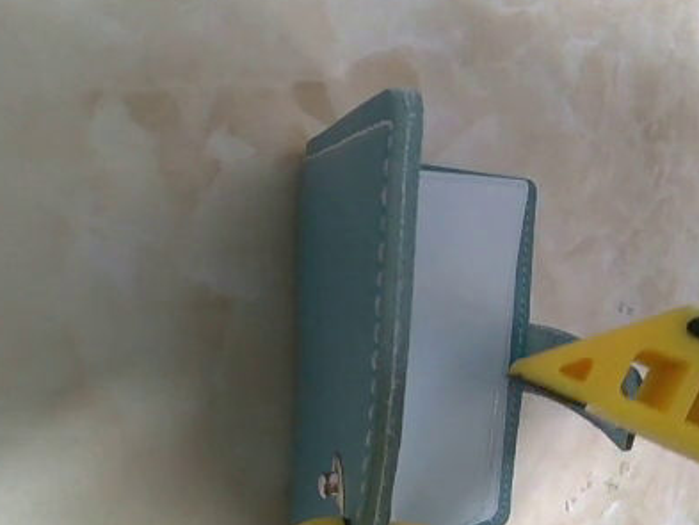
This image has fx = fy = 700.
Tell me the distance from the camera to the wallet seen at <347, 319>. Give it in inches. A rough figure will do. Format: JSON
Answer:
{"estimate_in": 4}
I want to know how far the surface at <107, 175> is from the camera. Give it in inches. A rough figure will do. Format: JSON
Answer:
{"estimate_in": 5}
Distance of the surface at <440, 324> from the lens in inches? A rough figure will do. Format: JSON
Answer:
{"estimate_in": 7}
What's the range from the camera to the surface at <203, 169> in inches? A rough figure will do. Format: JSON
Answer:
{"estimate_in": 5}
